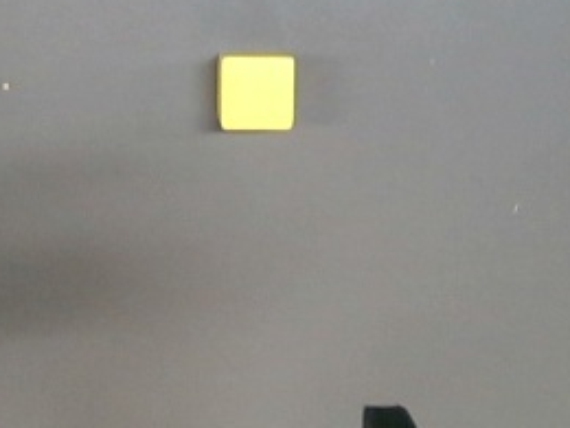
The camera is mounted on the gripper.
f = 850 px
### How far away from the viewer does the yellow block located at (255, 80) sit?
588 mm.

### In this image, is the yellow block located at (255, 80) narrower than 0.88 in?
No.

